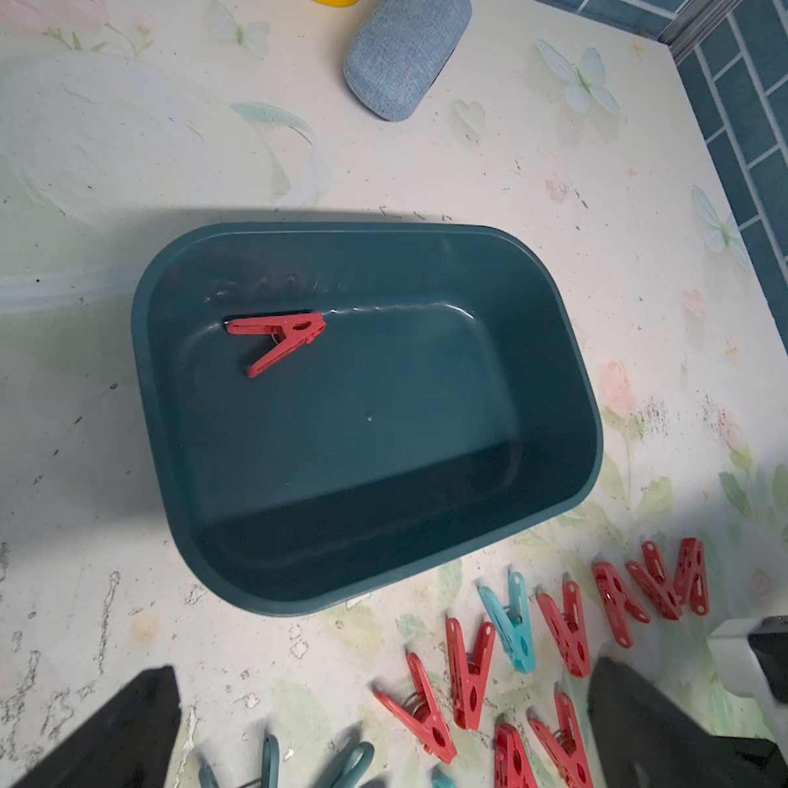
Query: Distance between end-effector fingertips and the dark teal storage box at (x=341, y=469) in centimeters?
Result: 17
Query: What is the full left/right, up/down, forward/back move of the jaws toward the light blue case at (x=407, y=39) in centimeters? Count right and up and forward as positive.
Result: 2, 17, 34
Query: How far away from the viewer does the light blue clothespin at (x=512, y=622) sit in centimeters?
Result: 29
Query: How far must I translate sideways so my jaws align with the light blue clothespin at (x=512, y=622) in centimeters? Positive means right.
Result: 8
Query: What's the forward offset of the red clothespin at (x=293, y=329) from the fingertips along the tool axis in centimeters?
Result: 19
Query: Tell me if the tool tip is pointed at the red clothespin at (x=293, y=329) with no more than 3 centimetres of miss. True or false?
Result: false
